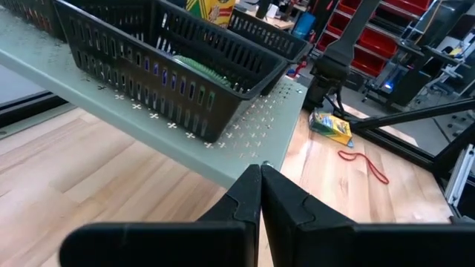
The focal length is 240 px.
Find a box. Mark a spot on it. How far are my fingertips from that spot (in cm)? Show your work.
Where the fingertips would meet: at (261, 177), depth ~ 11.0 cm
Box: at (330, 126), depth ~ 57.3 cm
Ahead = object depth - fingertip depth = 57.3 - 11.0 = 46.3 cm
Right of the fingertips ~ 20.8 cm
Down from the fingertips ~ -4.1 cm
Distance = sqrt(ahead**2 + right**2 + down**2) = sqrt(46.3**2 + 20.8**2 + (-4.1)**2) = 50.9 cm
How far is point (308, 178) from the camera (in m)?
0.435
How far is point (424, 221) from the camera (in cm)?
44.8
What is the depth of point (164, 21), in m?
0.246
